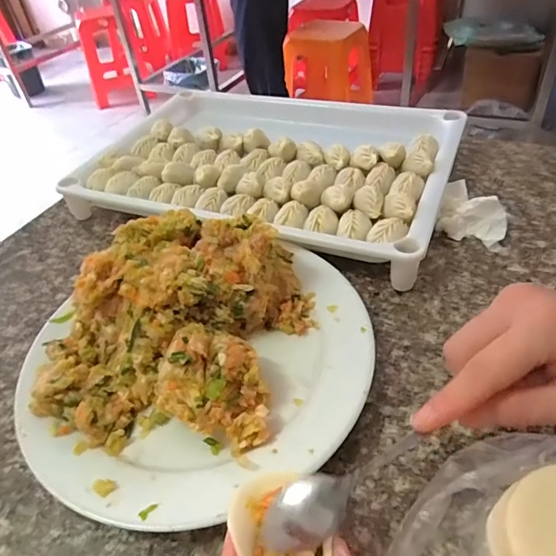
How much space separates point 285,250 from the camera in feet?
1.30

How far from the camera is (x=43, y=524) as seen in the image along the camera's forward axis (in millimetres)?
278

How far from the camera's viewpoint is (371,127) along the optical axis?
56.1 centimetres

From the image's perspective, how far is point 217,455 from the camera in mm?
285

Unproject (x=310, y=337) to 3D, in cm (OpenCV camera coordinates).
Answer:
(2.4, 4.4, 34.6)

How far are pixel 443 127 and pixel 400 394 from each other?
12.86 inches

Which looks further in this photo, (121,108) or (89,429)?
(121,108)

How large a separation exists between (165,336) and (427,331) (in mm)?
195

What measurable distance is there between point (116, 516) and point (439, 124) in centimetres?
48.0

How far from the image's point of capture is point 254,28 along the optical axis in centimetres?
173.7

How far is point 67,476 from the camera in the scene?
10.78 inches

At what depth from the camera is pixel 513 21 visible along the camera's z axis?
2128mm

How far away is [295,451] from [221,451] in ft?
0.16

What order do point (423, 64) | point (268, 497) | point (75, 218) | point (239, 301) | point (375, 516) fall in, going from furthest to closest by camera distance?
1. point (423, 64)
2. point (75, 218)
3. point (239, 301)
4. point (375, 516)
5. point (268, 497)

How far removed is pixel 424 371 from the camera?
32.9 centimetres

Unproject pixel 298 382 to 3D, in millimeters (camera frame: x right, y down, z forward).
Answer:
(14, 72, 318)

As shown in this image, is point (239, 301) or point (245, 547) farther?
point (239, 301)

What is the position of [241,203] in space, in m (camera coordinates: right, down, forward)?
(-0.035, -0.070, 0.433)

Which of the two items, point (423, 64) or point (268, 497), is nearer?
point (268, 497)

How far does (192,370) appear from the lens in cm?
29.4

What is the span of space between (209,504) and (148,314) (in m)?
0.13

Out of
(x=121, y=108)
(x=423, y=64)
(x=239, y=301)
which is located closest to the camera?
(x=239, y=301)

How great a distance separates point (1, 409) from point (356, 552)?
10.54 inches
